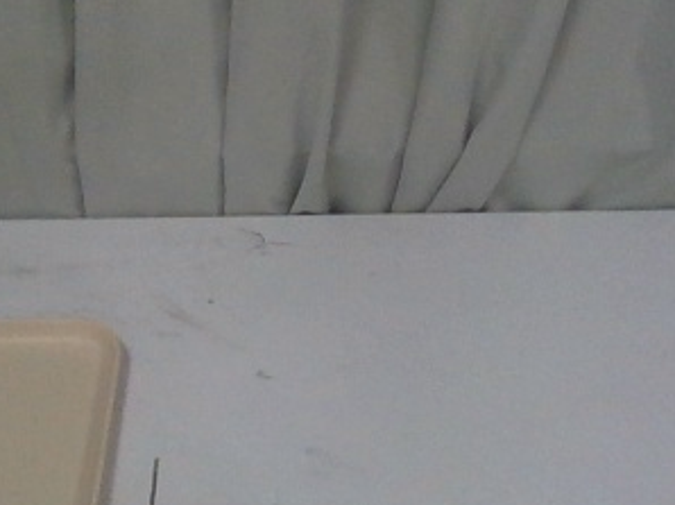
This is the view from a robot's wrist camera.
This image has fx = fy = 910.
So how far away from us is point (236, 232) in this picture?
25.1 in
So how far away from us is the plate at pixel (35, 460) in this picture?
17.4 in
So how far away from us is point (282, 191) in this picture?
25.4 in
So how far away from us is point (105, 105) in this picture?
22.7 in
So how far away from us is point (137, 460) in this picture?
17.6 in
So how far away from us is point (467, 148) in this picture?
24.7 in
